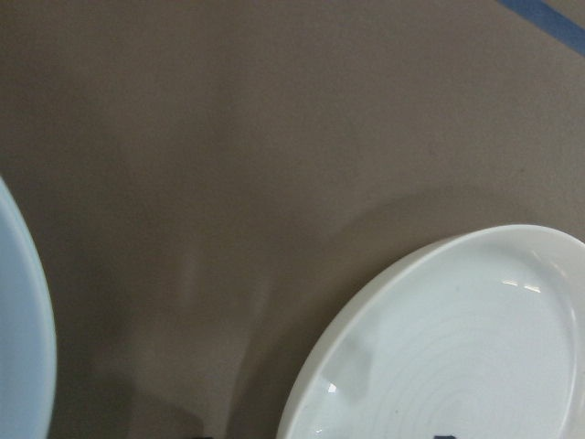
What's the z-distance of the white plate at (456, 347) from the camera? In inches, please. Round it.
7 inches
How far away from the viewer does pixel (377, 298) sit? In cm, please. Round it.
15 centimetres
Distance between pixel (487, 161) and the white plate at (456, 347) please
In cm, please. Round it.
8 centimetres
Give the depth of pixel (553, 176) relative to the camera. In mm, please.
186 millimetres
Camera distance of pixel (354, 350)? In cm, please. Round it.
15 centimetres
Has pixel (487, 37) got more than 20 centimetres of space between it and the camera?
no
